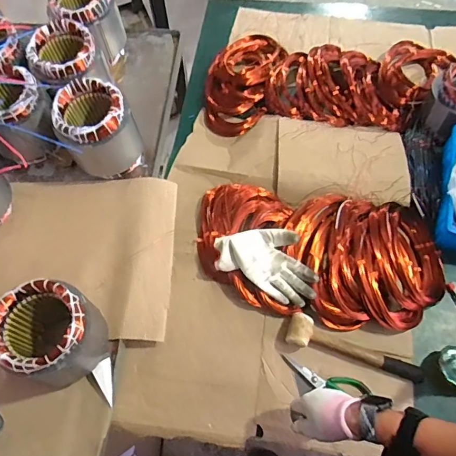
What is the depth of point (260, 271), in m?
0.789
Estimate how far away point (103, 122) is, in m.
0.791
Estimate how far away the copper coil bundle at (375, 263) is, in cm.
83.9
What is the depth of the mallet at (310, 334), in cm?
77.8
